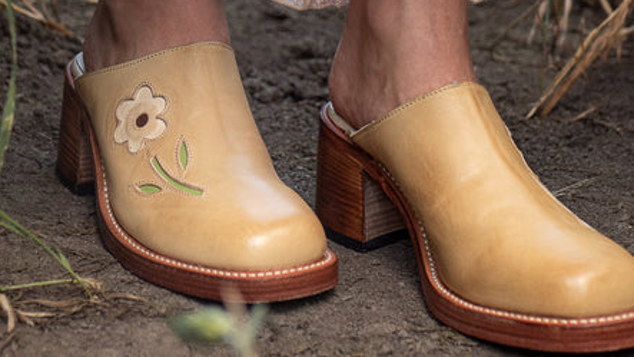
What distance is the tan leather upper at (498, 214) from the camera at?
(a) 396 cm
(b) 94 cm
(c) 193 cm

(b)

